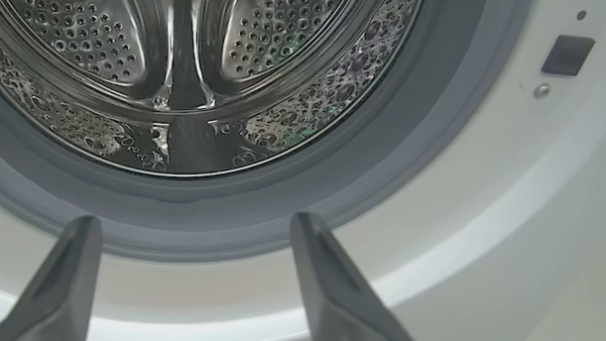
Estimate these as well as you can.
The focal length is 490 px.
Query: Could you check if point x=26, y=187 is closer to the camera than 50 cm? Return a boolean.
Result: True
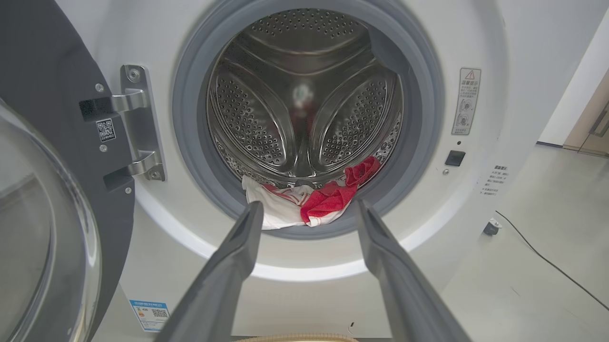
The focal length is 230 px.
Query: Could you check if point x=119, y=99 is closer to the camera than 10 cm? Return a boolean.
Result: False
